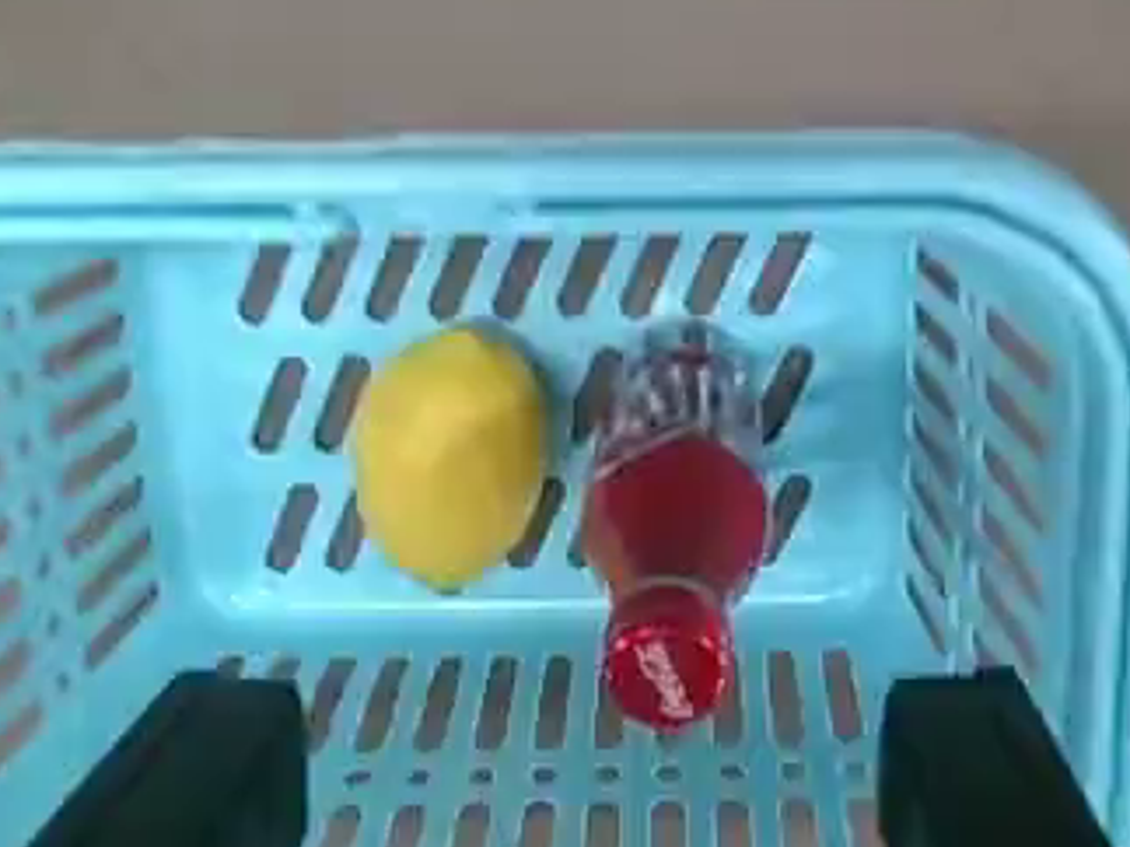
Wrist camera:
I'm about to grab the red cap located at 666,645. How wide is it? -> 2.8 centimeters
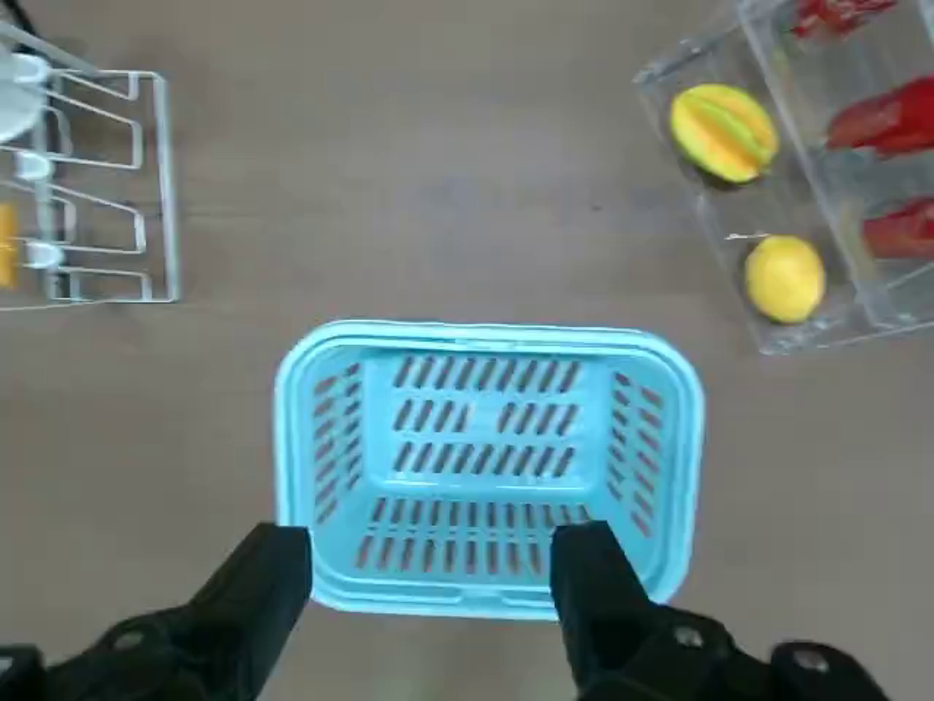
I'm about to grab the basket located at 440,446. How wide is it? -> 32.2 centimeters
